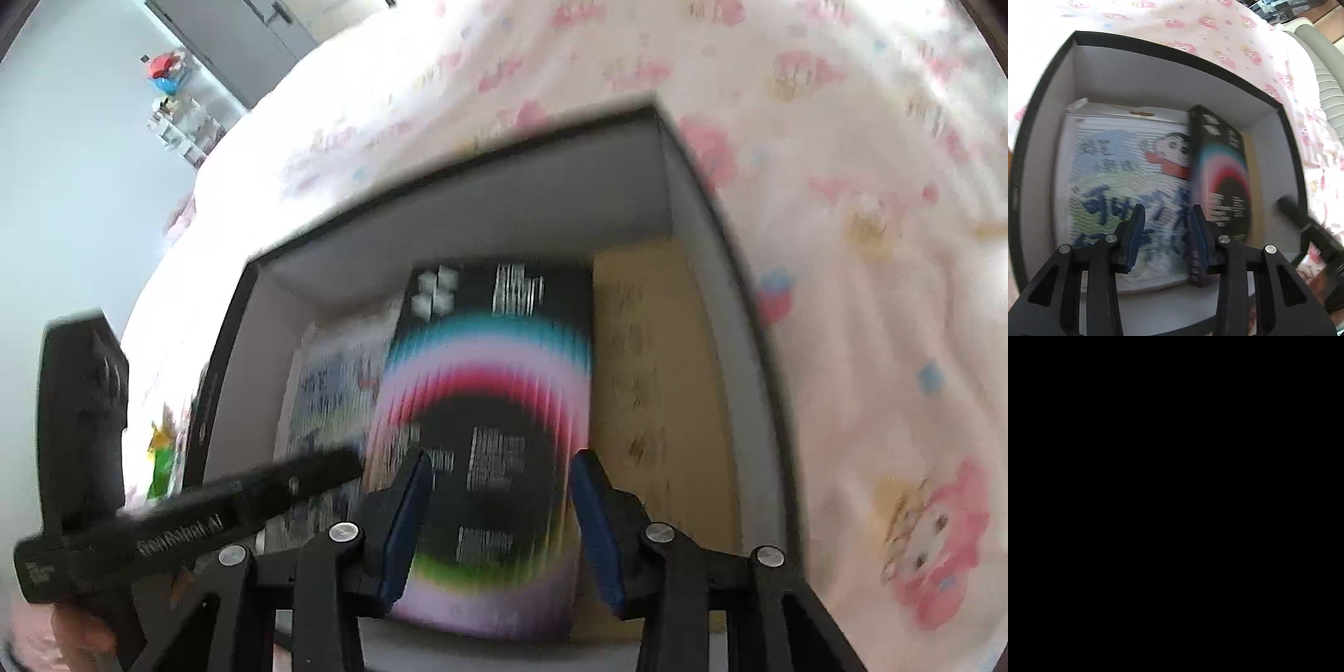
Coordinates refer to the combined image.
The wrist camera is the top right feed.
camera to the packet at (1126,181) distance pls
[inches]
around 5.6 inches
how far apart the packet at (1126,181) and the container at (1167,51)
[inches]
around 5.3 inches
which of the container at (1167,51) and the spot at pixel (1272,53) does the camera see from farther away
the spot at pixel (1272,53)
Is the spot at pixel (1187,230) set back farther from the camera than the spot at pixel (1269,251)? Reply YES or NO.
YES
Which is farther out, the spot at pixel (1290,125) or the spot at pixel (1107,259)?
the spot at pixel (1290,125)
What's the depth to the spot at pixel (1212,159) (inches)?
around 6.6 inches
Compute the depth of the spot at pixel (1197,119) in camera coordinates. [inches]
around 7.0 inches
